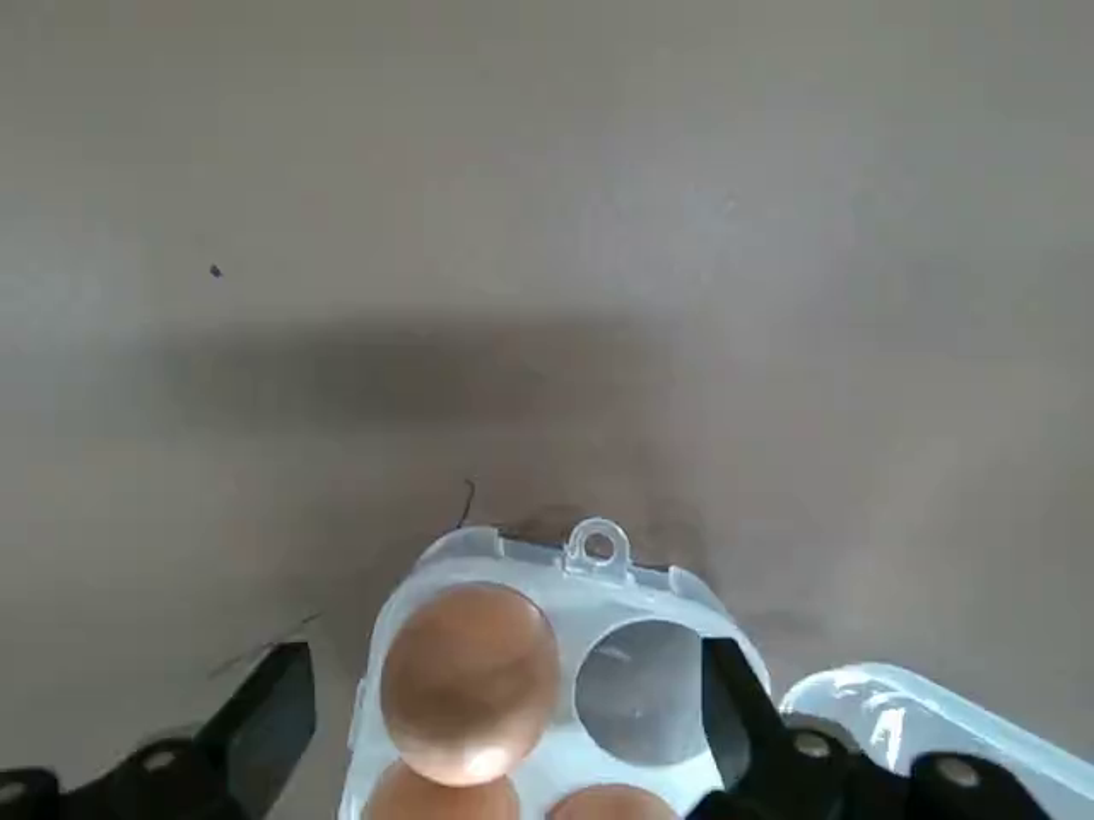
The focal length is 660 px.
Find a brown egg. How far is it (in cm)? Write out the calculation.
Position in the image: (469, 682)
Edges: (470, 585), (470, 784)
Span in pixels = 784 − 585 = 199 px
True span ≈ 4.3 cm
Depth = focal length × true span / span in pixels = 660 × 4.3 / 199 = 14.3 cm
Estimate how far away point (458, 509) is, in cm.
19.5
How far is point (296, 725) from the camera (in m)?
0.131
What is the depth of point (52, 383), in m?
0.192
